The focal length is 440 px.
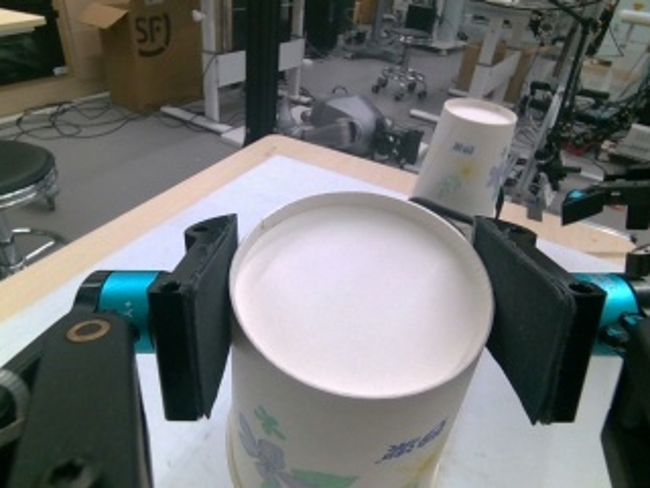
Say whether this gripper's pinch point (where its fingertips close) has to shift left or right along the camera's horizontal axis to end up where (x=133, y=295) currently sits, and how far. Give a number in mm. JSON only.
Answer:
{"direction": "left", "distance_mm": 42}

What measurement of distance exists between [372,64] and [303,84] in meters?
0.943

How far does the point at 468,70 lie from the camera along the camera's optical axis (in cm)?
299.6

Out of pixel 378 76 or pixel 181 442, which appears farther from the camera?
pixel 378 76

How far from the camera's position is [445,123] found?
325 mm

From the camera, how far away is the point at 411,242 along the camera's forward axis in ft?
0.306

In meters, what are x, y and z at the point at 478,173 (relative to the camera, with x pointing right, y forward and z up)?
(0.112, 0.324, 0.051)

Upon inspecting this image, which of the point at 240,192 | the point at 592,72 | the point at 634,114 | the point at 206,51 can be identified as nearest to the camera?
the point at 240,192

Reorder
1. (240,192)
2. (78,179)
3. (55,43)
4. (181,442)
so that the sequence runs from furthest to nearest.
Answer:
(55,43), (78,179), (240,192), (181,442)

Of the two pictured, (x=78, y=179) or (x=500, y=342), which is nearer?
(x=500, y=342)

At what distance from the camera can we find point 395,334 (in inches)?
3.11

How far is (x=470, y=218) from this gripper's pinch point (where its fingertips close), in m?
0.235

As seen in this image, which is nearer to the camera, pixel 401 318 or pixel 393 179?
pixel 401 318

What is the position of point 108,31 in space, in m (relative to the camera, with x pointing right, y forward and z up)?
(-1.122, 2.245, 1.101)

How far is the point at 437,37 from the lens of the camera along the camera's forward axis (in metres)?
3.929

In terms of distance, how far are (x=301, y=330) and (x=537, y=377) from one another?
0.042 m

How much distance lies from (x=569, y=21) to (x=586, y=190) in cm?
157.2

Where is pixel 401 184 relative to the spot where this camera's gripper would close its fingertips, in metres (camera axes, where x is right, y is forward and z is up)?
(0.110, 0.569, 0.100)

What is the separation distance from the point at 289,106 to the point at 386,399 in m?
2.640

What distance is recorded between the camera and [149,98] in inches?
94.10

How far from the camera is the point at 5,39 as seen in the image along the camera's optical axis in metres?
2.087

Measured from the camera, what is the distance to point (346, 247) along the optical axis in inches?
3.60

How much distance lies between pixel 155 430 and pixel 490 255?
284mm

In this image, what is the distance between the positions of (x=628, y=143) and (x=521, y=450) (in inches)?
107.11

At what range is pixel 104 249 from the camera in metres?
0.461

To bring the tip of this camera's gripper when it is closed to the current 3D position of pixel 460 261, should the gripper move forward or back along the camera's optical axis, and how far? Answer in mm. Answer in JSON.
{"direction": "back", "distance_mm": 23}

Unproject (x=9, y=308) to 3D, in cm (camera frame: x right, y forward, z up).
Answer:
(-27.7, 37.7, -5.6)
